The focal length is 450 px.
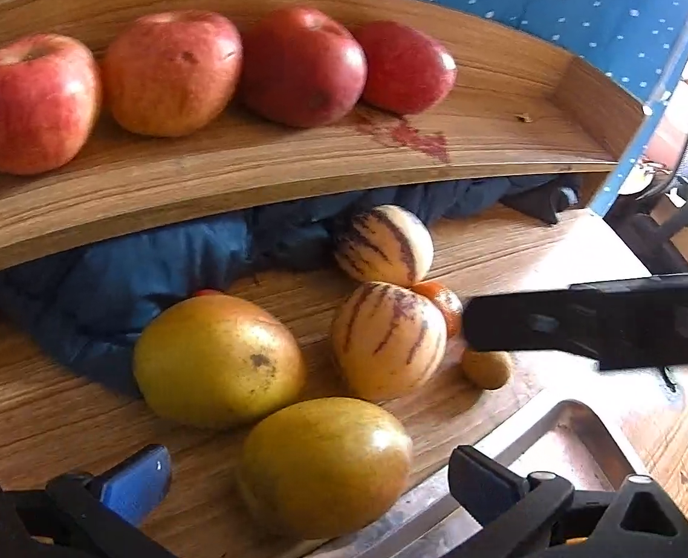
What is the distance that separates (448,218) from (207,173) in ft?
0.66

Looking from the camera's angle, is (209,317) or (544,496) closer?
(544,496)

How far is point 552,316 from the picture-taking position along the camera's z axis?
0.12 metres

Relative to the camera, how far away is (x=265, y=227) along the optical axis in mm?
214

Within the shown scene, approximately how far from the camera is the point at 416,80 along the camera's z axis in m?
0.24

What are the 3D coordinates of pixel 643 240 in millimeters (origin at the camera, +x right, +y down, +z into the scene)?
(1065, -175, 1333)

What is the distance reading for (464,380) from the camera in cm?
23.2

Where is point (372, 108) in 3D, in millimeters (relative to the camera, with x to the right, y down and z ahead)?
(19, -108, 268)

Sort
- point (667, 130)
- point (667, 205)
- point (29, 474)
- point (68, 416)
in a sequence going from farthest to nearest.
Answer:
point (667, 130), point (667, 205), point (68, 416), point (29, 474)

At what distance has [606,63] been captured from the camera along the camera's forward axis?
403mm

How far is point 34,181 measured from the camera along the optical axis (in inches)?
5.93

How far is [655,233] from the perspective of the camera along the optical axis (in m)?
1.26

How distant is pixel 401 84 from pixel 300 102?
0.241 ft

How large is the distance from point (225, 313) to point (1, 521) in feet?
0.34

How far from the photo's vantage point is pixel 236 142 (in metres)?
0.20

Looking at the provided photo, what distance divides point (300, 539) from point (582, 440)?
17.6 centimetres

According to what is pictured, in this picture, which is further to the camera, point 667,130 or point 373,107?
point 667,130
